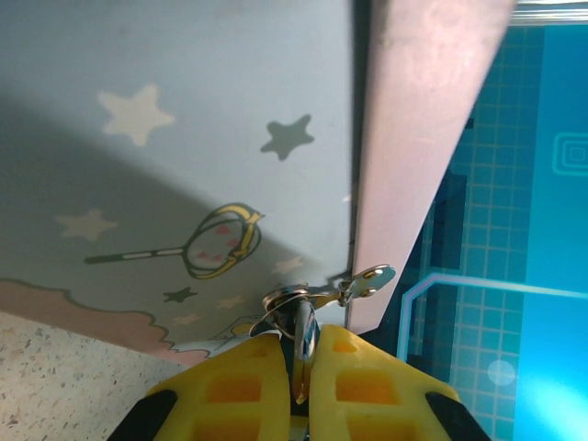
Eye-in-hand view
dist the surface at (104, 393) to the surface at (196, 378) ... 136 mm
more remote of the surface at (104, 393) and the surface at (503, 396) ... The surface at (503, 396)
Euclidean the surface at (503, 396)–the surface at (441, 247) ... 279 mm
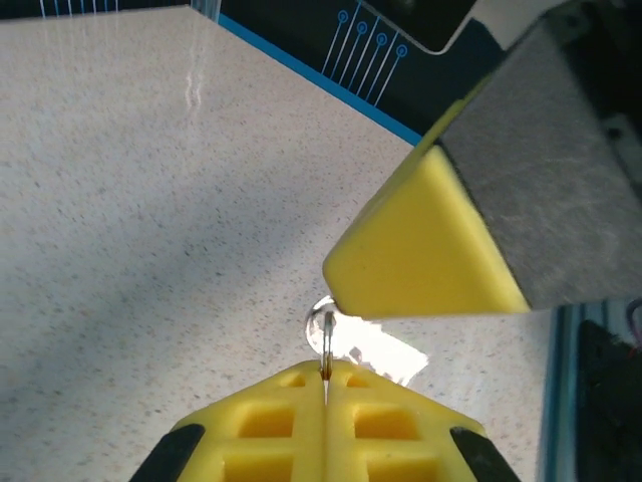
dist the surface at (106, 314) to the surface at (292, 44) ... 579 mm
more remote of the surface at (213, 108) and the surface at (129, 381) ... The surface at (213, 108)
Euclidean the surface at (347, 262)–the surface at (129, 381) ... 218 mm
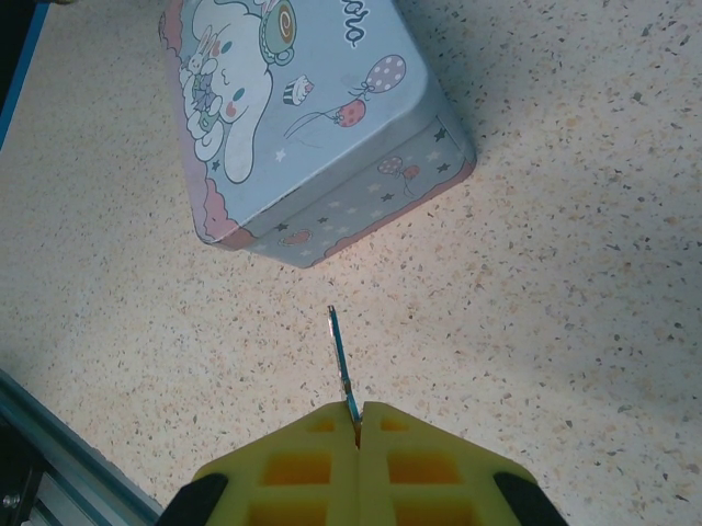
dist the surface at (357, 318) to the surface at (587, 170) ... 134 mm
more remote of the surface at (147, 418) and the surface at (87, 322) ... The surface at (87, 322)
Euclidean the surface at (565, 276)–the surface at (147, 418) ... 292 mm
